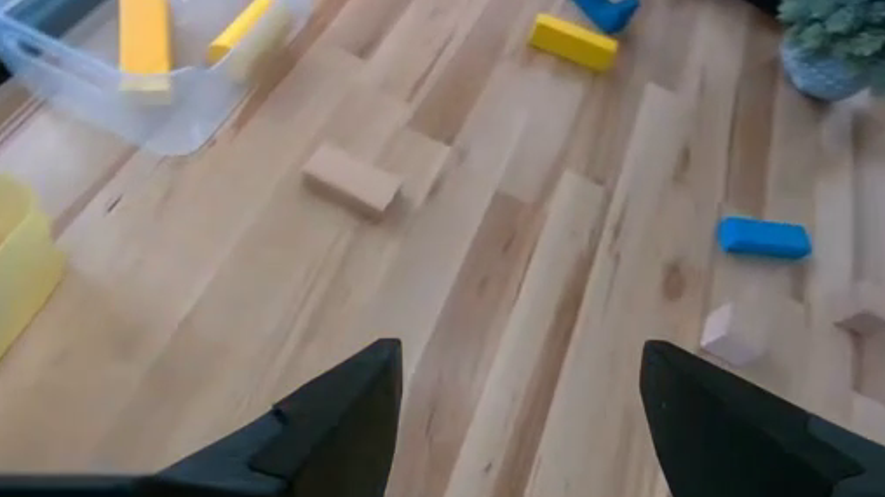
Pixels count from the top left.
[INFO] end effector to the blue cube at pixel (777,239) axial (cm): 34.0
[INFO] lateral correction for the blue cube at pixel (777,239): right
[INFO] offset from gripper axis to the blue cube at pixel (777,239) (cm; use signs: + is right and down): (22.9, 7.7)
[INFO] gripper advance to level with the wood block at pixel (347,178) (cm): 28.1
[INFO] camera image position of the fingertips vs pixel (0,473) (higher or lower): higher
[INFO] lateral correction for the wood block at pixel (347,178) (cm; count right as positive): -10.1
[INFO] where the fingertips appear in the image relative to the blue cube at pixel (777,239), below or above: below
